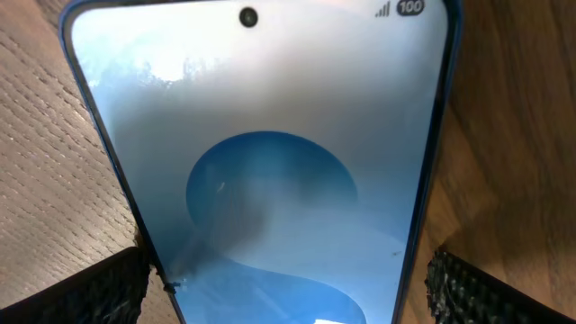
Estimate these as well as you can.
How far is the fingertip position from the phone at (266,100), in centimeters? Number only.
5.7

